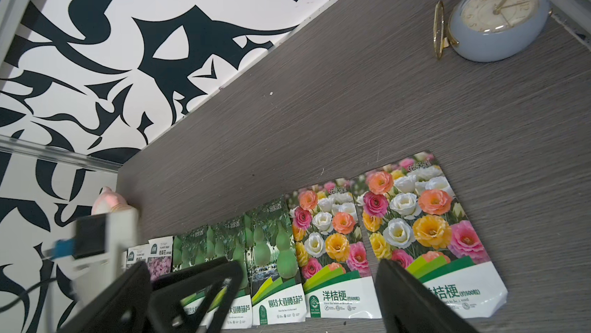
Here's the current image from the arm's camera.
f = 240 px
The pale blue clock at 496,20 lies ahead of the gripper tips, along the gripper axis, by 23.9 centimetres.
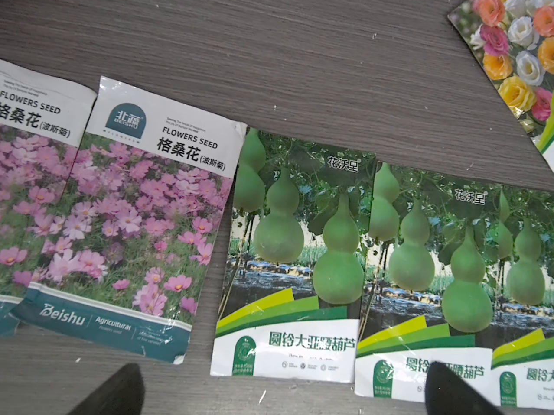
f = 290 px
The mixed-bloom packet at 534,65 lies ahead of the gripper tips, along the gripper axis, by 24.4 centimetres.
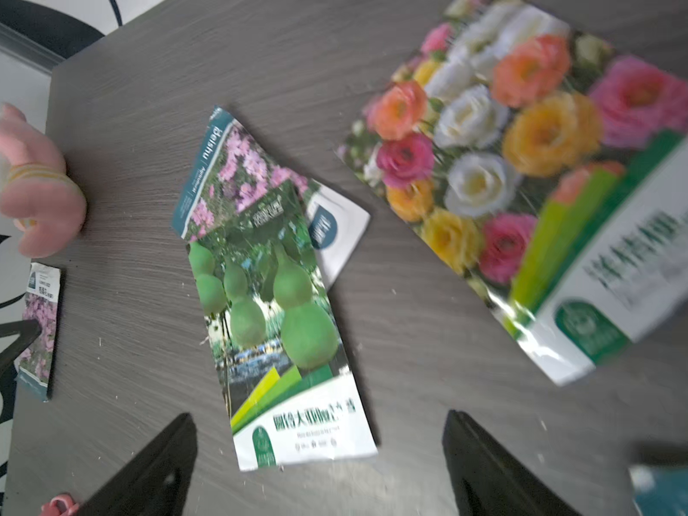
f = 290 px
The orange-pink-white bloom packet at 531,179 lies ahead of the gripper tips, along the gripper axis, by 8.1 centimetres.
